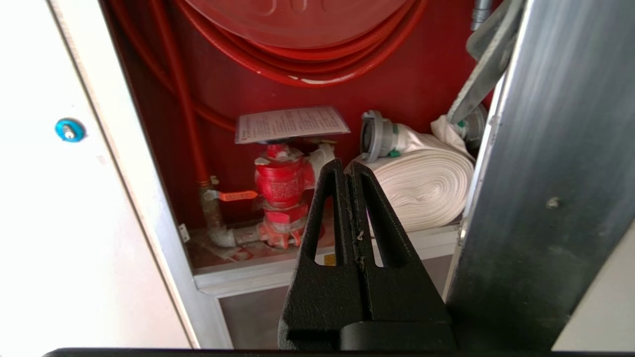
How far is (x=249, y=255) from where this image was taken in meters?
0.707

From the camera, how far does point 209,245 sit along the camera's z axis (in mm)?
726

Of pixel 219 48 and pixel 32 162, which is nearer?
pixel 219 48

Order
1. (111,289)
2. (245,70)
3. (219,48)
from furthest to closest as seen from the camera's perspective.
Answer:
(111,289), (245,70), (219,48)

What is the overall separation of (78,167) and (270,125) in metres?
0.461

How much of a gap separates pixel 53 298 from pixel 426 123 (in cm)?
108.8

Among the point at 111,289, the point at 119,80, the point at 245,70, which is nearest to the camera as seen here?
the point at 119,80

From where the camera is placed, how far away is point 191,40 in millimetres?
587

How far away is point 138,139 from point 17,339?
0.896 m

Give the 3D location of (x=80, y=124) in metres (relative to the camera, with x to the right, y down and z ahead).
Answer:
(-0.496, -0.109, 0.665)

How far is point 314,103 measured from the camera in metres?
0.692

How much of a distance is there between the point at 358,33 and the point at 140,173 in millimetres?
399

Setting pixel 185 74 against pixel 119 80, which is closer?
pixel 119 80

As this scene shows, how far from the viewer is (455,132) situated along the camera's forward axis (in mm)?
691

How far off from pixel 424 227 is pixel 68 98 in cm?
79.9

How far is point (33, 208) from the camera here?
733mm

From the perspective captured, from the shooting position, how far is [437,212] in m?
0.735

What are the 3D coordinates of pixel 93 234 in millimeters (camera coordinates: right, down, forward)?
(-565, 146, 799)

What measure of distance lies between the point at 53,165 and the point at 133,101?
40.6cm

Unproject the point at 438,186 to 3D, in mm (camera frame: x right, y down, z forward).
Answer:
(262, 21, 708)

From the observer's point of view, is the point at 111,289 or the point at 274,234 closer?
the point at 274,234

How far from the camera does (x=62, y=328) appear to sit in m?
0.926

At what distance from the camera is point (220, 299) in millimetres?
701
